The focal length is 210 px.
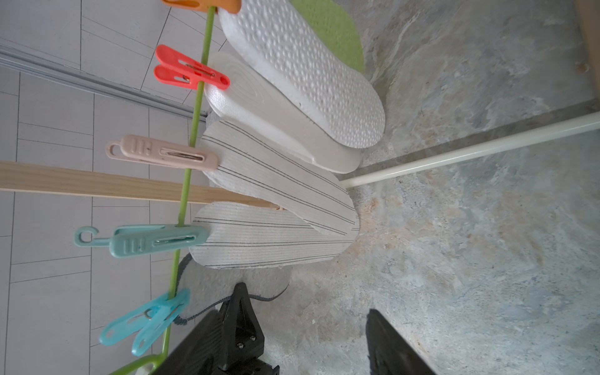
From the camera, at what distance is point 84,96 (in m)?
0.586

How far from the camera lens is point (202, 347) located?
0.238 ft

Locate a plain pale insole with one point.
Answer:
[276, 123]

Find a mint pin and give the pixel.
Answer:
[155,241]

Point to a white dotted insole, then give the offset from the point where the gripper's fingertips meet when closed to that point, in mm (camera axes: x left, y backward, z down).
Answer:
(308, 75), offset (-16, -92, -154)

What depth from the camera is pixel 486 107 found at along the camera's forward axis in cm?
23.7

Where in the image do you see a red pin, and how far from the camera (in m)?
(188,73), 0.135 m

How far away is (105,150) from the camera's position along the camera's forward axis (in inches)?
23.85

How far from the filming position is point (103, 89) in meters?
0.602

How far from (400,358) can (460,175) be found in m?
0.264

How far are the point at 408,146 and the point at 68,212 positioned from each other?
787mm

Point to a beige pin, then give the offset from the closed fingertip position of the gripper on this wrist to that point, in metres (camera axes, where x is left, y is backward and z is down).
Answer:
(162, 154), offset (0.088, -0.048, -0.079)

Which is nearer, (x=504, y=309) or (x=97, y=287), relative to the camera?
(x=504, y=309)

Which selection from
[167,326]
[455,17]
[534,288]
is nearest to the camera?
[167,326]

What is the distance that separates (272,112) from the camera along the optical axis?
19.0cm

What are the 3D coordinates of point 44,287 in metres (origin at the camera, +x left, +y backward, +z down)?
(0.588, -0.499, 0.195)

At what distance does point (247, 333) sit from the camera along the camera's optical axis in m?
0.278

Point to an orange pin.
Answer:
(207, 4)

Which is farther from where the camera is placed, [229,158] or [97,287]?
[97,287]

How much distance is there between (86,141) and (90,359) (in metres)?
0.535

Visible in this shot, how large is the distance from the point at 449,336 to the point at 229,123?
337mm

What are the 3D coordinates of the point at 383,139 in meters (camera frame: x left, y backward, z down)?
(-0.142, -0.317, -0.084)

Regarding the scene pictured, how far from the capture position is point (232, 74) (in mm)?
164
